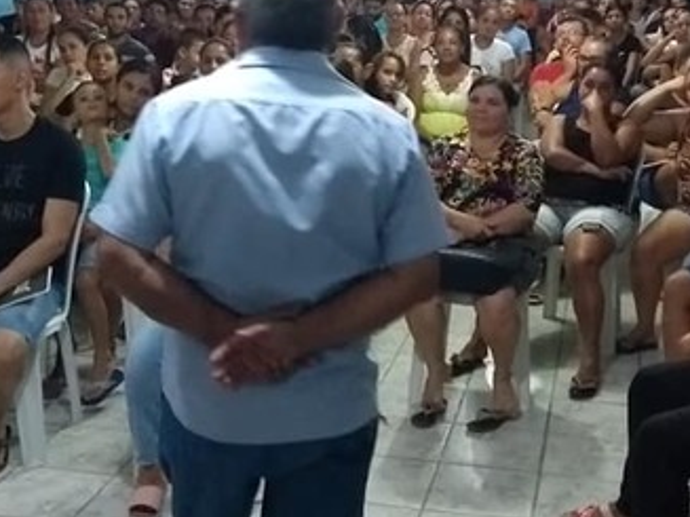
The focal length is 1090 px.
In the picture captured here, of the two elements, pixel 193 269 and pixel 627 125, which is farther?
pixel 627 125

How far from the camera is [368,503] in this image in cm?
278

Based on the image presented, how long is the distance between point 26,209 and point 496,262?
1.34m

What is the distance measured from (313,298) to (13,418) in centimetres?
203

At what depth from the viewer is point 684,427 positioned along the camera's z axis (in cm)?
211

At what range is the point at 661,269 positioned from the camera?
3712mm

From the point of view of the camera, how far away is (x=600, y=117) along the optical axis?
3914 millimetres

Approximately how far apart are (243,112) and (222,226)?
0.16 m

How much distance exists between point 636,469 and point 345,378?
860mm

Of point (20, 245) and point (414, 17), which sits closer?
point (20, 245)

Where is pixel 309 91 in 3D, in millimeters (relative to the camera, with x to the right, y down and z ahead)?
(-48, -223, 1455)

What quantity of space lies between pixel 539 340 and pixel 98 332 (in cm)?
158

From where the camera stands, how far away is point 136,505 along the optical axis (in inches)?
106

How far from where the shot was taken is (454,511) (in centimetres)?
274

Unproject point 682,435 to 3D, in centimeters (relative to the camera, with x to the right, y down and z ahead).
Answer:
(65, 34, 210)

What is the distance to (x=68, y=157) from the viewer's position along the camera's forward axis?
9.74 feet

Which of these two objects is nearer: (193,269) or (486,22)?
(193,269)

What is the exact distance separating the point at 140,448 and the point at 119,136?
4.58 feet

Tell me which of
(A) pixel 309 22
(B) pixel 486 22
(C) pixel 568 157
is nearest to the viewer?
(A) pixel 309 22

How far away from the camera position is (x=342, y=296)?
1500 mm

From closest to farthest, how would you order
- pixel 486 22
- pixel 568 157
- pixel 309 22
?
pixel 309 22
pixel 568 157
pixel 486 22

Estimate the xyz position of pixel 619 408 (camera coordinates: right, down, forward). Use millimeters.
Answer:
(852, 465, 3387)

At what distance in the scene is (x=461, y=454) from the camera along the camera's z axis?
3.07m
